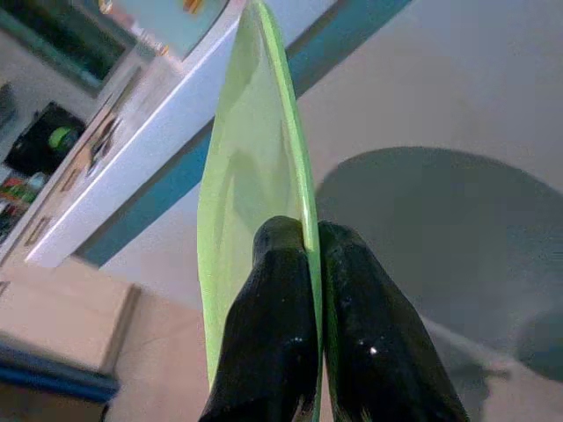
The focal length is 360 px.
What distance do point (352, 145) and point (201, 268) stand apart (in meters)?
0.170

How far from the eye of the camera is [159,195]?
1.252 feet

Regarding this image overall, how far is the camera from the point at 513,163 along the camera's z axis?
0.332m

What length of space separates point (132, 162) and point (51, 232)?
171 mm

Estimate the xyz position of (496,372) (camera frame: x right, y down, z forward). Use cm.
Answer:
(44.6, 34.1, 73.4)

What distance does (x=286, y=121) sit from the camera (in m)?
0.087

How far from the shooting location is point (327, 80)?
276 mm

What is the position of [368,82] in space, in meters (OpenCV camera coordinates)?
(0.068, -0.097, 0.276)

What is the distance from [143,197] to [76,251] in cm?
15.8

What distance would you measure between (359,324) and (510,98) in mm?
297

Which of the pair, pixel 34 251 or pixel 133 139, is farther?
pixel 34 251

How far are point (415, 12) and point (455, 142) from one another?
0.124 metres

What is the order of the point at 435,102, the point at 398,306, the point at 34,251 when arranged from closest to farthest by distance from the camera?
the point at 398,306, the point at 435,102, the point at 34,251

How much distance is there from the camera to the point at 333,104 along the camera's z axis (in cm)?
29.1

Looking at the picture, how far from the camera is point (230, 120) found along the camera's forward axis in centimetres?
21.6

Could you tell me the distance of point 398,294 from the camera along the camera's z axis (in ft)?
0.223

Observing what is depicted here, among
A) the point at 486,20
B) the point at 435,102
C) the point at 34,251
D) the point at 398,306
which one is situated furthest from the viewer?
the point at 34,251

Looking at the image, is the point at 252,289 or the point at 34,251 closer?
the point at 252,289

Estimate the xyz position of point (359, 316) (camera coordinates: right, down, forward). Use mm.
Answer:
(14, 19, 62)

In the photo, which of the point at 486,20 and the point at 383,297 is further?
the point at 486,20

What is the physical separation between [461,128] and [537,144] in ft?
0.247

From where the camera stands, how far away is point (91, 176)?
1.275ft

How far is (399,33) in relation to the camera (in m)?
0.249
